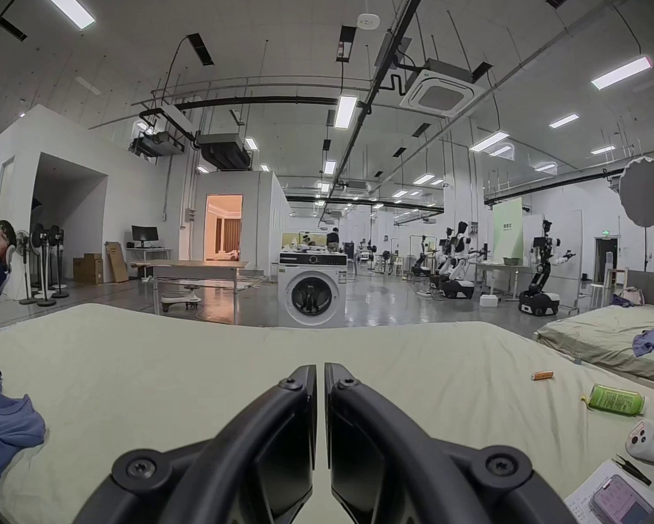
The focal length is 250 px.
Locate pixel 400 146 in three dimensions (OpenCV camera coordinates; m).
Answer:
(2.784, -4.336, 8.495)

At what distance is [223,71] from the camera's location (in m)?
4.586

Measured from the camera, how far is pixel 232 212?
694.8cm

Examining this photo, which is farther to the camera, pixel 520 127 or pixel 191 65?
pixel 520 127

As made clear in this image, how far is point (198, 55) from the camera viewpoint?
3.837m

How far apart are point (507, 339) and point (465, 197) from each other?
22.468 ft

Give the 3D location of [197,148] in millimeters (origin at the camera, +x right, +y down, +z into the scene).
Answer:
(-3432, -3010, 5601)

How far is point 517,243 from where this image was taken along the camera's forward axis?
4089 millimetres

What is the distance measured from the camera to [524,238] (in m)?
4.065

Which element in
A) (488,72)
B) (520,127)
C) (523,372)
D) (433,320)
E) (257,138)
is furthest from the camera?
(257,138)

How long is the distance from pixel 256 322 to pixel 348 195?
6.648 meters

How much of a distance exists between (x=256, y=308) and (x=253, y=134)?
7.217 metres

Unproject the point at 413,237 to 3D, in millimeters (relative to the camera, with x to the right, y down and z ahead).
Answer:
(2907, -836, 8042)

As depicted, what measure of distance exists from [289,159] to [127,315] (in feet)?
29.902

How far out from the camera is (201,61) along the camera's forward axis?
407.3 cm

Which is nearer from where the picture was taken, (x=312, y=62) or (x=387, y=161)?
(x=312, y=62)

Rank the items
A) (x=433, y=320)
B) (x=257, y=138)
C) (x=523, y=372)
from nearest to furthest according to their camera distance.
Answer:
(x=523, y=372), (x=433, y=320), (x=257, y=138)

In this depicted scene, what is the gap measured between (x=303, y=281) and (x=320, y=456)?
1833 millimetres

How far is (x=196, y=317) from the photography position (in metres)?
2.702

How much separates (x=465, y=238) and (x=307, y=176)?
624.3 centimetres

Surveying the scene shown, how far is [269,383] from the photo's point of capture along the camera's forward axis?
20.41 inches

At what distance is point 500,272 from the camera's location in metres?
5.043

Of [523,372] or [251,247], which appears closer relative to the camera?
[523,372]
